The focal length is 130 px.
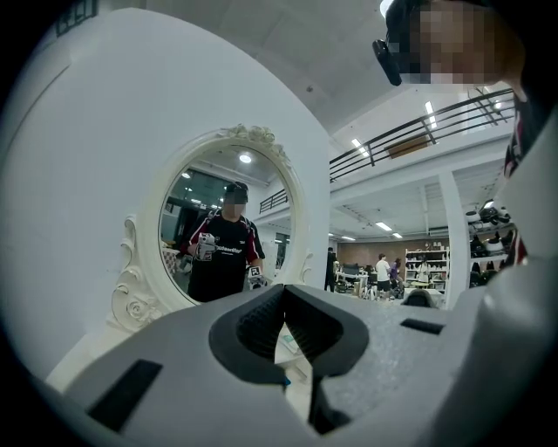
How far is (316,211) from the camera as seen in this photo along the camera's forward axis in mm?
609

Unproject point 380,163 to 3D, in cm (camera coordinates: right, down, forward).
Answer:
(186.8, -108.6, 199.9)

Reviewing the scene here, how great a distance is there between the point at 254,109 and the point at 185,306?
73.6 centimetres

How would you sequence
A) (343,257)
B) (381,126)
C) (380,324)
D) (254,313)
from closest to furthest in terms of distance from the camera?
1. (380,324)
2. (254,313)
3. (381,126)
4. (343,257)

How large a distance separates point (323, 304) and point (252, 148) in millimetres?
514

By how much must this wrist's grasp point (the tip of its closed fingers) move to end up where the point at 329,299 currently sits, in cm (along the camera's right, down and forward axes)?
(2.5, -0.1, -3.1)

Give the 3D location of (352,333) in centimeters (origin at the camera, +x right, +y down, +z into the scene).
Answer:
(3.2, 5.0, 4.4)

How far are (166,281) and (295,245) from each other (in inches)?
17.10

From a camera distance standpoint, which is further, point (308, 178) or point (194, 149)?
point (308, 178)

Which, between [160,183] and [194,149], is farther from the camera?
[194,149]

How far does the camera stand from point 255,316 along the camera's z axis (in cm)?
6.8

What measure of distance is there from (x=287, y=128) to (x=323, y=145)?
0.320m

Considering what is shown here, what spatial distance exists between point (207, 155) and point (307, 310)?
479 mm

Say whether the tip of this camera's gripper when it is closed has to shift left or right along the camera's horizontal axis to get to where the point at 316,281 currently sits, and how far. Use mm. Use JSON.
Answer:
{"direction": "right", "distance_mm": 157}

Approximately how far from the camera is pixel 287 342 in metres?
0.317

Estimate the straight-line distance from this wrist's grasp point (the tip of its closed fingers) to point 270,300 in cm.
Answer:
2.8

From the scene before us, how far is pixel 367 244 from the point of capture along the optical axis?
16.652ft

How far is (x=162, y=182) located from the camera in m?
0.274

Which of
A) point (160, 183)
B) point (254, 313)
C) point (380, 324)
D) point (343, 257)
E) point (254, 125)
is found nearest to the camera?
point (380, 324)

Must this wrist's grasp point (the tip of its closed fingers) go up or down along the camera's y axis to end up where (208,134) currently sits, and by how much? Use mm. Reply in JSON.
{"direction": "up", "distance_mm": 332}

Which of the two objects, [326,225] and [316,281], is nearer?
[316,281]

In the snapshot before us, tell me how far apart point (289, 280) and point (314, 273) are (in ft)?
0.513

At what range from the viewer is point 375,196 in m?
2.400

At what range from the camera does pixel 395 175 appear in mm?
1794

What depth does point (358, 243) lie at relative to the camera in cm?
511.6

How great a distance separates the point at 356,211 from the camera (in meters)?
3.643

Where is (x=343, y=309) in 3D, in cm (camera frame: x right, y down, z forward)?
(3.6, 5.0, 6.3)
